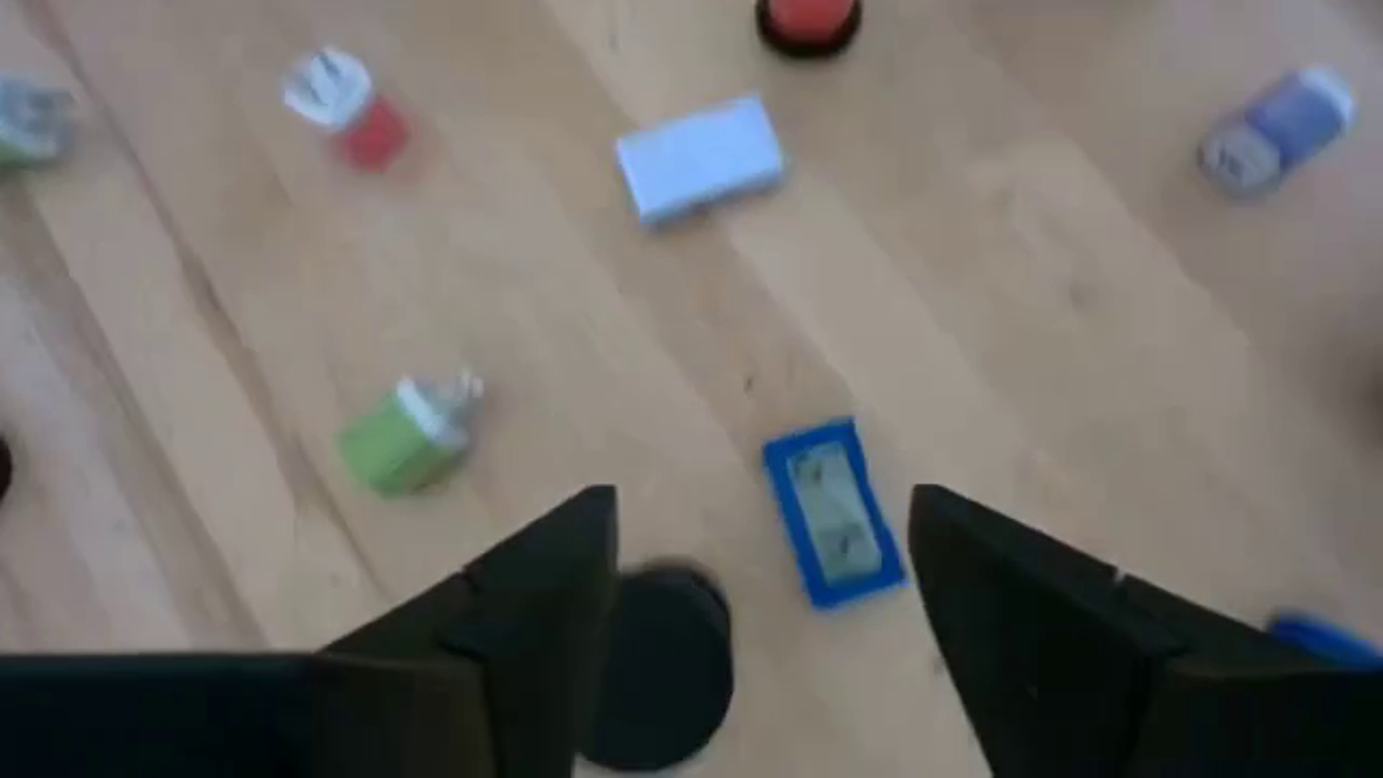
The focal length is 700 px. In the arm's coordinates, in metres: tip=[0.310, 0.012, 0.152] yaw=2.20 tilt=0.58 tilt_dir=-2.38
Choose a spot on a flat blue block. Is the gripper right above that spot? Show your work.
Flat blue block: at (833, 515)
Going straight down, the gripper lands at: (759, 531)
Error right in the image: about 0.026 m
Error up in the image: about 0.006 m
Image right, in the arm's axes = (cos(yaw), sin(yaw)) = (cos(2.20), sin(2.20)) = (-0.589, 0.808)
Image up, in the arm's axes = (-sin(yaw), cos(yaw)) = (-0.808, -0.589)
Move = error right * image right + error up * image up = 0.026 * (-0.589, 0.808) + 0.006 * (-0.808, -0.589) = (-0.020, 0.017) m
New position = tip + move = (0.310, 0.012) + (-0.020, 0.017) = (0.290, 0.029) m
Length of the move = sqrt((-0.020)^2 + 0.017^2) = 0.026 m
Lined up (within 0.02 m)? 0.026 >= 0.02, so no
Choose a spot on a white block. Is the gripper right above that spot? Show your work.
White block: at (701, 158)
Going straight down, the gripper lands at: (759, 531)
Error right in the image: about -0.021 m
Error up in the image: about 0.145 m
Image right, in the arm's axes = (cos(yaw), sin(yaw)) = (cos(2.20), sin(2.20)) = (-0.589, 0.808)
Image up, in the arm's axes = (-sin(yaw), cos(yaw)) = (-0.808, -0.589)
Move = error right * image right + error up * image up = -0.021 * (-0.589, 0.808) + 0.145 * (-0.808, -0.589) = (-0.105, -0.102) m
New position = tip + move = (0.310, 0.012) + (-0.105, -0.102) = (0.205, -0.090) m
Length of the move = sqrt((-0.105)^2 + (-0.102)^2) = 0.146 m
Lined up (within 0.02 m)? 0.146 >= 0.02, so no
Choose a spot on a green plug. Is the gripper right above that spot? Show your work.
Green plug: at (405, 433)
Going straight down, the gripper lands at: (759, 531)
Error right in the image: about -0.123 m
Error up in the image: about 0.033 m
Image right, in the arm's axes = (cos(yaw), sin(yaw)) = (cos(2.20), sin(2.20)) = (-0.589, 0.808)
Image up, in the arm's axes = (-sin(yaw), cos(yaw)) = (-0.808, -0.589)
Move = error right * image right + error up * image up = -0.123 * (-0.589, 0.808) + 0.033 * (-0.808, -0.589) = (0.046, -0.119) m
New position = tip + move = (0.310, 0.012) + (0.046, -0.119) = (0.356, -0.107) m
Length of the move = sqrt(0.046^2 + (-0.119)^2) = 0.128 m
Lined up (within 0.02 m)? 0.128 >= 0.02, so no
